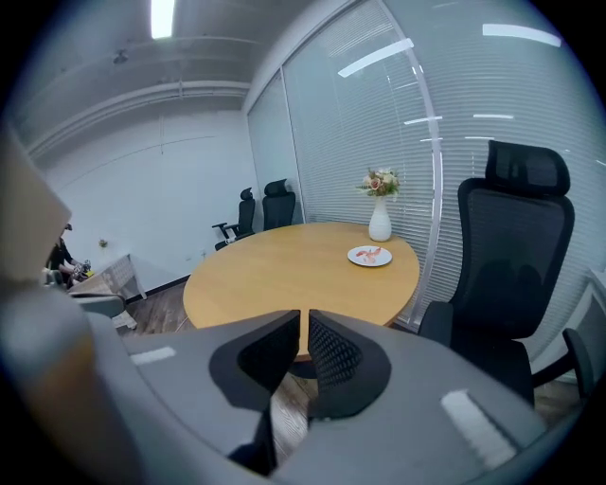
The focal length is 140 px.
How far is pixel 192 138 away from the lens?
1.577 metres

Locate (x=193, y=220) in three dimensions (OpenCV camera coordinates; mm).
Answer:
(-1698, -299, 1860)

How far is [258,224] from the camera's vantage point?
7.705 ft

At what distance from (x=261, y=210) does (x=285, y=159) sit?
44.28 inches

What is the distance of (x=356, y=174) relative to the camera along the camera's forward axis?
856 millimetres

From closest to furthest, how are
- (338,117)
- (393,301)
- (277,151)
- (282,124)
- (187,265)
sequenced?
(393,301) < (338,117) < (282,124) < (277,151) < (187,265)

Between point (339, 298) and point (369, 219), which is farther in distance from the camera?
point (369, 219)

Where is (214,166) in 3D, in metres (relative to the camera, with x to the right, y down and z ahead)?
(-1.400, -1.144, 1.865)

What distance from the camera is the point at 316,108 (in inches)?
33.97

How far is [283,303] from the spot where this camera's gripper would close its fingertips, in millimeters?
250

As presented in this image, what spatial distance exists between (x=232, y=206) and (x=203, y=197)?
484 millimetres

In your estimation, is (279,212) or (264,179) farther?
(264,179)

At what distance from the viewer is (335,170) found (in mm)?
975

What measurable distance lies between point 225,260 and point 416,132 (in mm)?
1123

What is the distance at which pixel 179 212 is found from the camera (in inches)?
67.58

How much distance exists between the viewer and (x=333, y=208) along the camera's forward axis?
3.665 feet

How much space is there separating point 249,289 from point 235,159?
235.9 centimetres

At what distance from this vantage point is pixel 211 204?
1969 mm

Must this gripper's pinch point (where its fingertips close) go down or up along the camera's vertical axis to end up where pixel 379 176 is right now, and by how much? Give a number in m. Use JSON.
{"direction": "up", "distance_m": 0.300}

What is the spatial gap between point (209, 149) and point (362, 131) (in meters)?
2.236

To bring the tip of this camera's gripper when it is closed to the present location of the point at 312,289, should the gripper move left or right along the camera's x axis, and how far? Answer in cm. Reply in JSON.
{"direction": "right", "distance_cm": 2.9}

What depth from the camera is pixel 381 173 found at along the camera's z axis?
0.492m

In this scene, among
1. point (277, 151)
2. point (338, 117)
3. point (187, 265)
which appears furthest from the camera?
point (187, 265)

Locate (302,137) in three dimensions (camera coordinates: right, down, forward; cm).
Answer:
(-1.7, -88.7, 109.0)

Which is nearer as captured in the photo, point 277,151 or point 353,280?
point 353,280

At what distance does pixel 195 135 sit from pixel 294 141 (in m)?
1.767

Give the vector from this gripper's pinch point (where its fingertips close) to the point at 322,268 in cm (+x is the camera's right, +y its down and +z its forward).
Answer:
(6.6, 4.2, 35.7)
